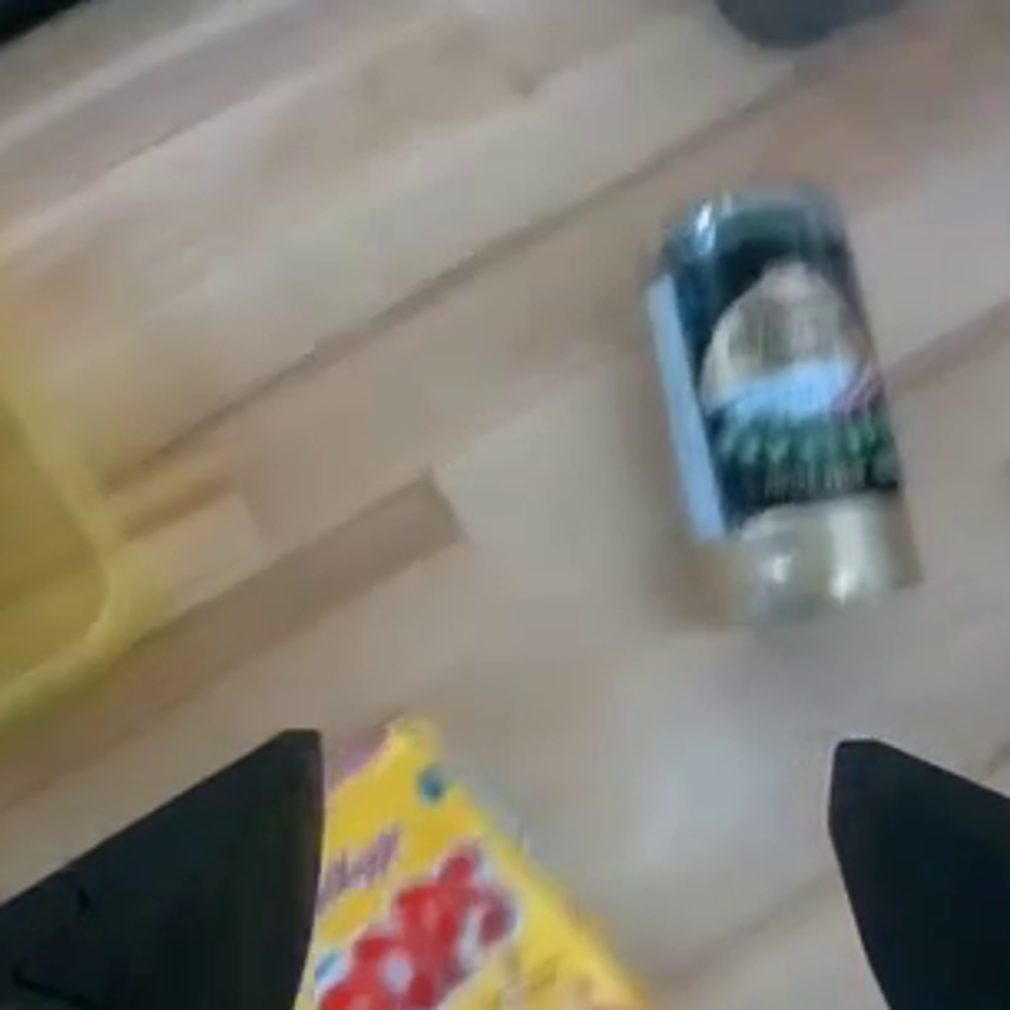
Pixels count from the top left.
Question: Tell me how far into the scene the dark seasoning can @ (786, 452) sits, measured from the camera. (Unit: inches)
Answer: 10.6 inches

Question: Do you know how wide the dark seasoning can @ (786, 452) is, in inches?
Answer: 2.2 inches

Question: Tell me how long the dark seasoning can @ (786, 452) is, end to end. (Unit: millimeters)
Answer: 109 millimeters

